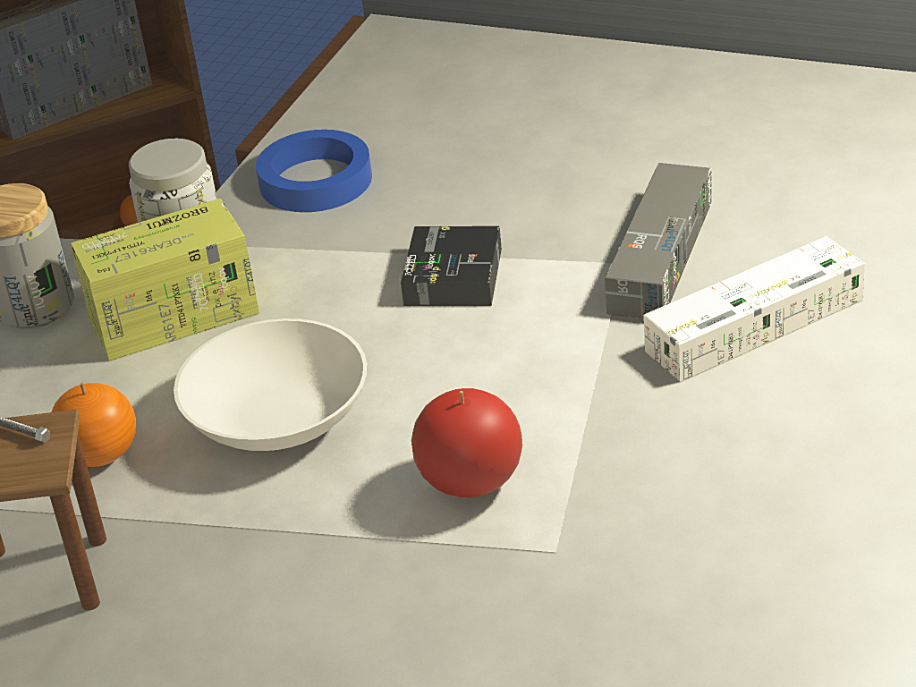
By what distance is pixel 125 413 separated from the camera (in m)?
1.417

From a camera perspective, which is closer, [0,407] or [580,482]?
[580,482]

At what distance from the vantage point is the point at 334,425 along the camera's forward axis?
141.5cm

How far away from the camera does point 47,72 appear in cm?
309.2

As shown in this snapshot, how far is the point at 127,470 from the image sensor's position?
143.2 cm

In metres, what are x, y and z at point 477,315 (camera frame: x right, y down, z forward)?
(0.016, -0.023, 1.551)

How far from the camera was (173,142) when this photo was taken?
5.277ft

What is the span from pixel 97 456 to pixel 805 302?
563mm

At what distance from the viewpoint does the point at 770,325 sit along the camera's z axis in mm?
1479

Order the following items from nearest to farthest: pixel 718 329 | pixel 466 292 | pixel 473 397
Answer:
pixel 473 397 → pixel 718 329 → pixel 466 292

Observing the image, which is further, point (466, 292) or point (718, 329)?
point (466, 292)

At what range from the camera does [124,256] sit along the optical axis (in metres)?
1.523

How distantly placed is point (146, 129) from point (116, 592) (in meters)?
2.159

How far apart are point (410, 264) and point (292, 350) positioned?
0.448 feet

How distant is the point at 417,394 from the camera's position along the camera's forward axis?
4.837 feet

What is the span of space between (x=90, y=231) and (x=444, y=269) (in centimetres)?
194.5

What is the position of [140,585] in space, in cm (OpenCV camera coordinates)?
(-22.4, 17.1, 133.1)
